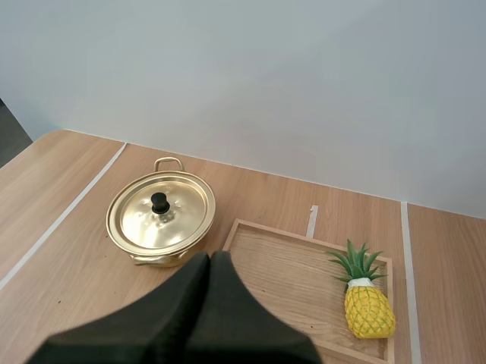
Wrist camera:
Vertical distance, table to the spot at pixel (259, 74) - 0.22m
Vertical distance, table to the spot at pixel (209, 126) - 0.09m
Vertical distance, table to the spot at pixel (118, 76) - 0.17m
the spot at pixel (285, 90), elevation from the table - 0.20m
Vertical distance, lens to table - 0.44m
